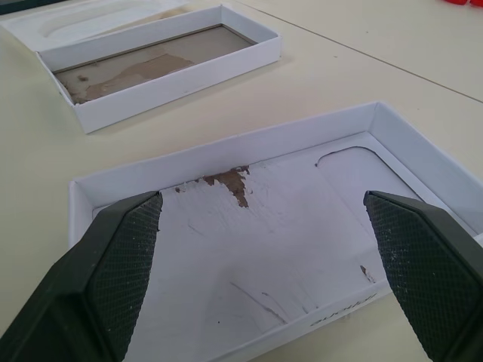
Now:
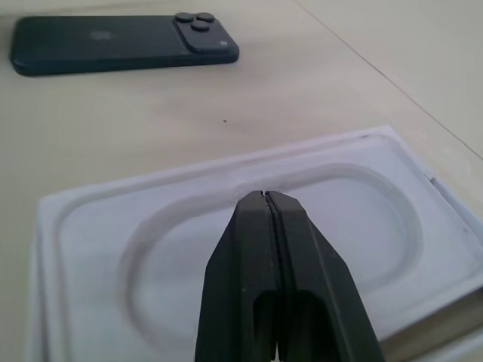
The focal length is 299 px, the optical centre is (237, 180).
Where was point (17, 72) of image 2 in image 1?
out of view
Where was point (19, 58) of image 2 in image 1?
out of view
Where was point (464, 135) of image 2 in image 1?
[244, 12]
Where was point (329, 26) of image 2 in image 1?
out of view
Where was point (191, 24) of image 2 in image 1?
out of view
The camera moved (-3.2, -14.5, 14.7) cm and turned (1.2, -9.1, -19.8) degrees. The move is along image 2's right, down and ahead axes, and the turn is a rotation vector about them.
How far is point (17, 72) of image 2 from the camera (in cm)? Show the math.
In image 1: out of view, so can't triangulate
Depth by eye: about 19.8 cm
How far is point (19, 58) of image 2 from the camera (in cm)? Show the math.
In image 1: out of view, so can't triangulate
Depth by eye: about 19.6 cm
